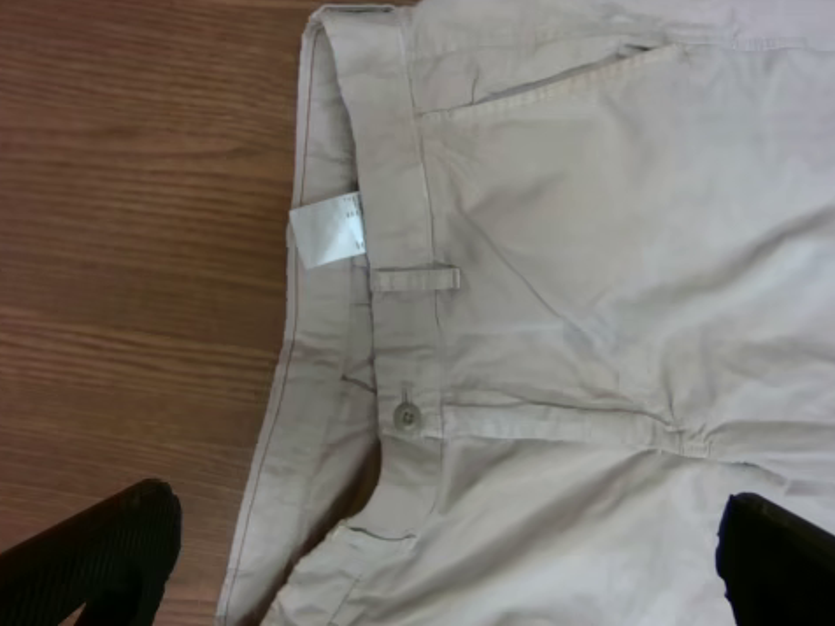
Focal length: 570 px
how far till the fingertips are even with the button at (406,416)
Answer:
230 mm.
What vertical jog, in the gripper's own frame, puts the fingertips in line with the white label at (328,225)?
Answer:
The gripper should go 34 mm down.
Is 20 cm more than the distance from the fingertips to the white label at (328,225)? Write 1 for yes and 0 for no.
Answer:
0
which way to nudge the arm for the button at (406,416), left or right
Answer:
Pretty sure it's left.
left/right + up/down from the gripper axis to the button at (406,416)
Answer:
It's 30 mm left and 151 mm down.
